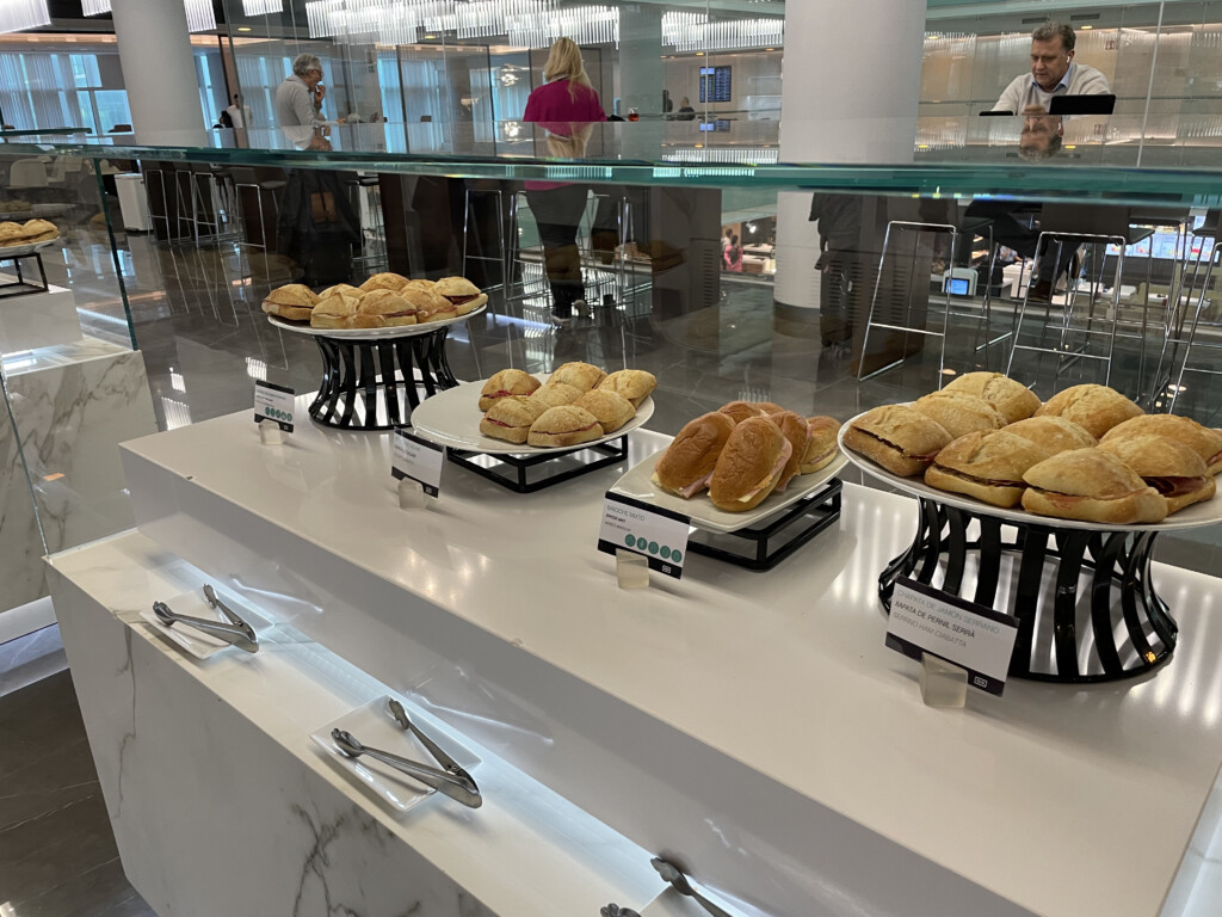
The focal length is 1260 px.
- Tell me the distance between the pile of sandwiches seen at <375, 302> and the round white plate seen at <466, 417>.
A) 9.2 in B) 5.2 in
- A) 9.2 in
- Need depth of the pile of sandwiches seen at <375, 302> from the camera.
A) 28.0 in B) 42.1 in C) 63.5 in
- C) 63.5 in
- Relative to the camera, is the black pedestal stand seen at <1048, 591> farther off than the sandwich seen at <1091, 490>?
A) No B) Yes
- B) Yes
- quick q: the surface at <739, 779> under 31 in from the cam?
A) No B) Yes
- A) No
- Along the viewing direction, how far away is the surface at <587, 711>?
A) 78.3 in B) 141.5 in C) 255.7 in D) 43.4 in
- D) 43.4 in
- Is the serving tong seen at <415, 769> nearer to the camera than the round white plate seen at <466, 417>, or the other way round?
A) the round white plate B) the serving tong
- B) the serving tong
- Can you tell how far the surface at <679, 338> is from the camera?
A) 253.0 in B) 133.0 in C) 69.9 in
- C) 69.9 in
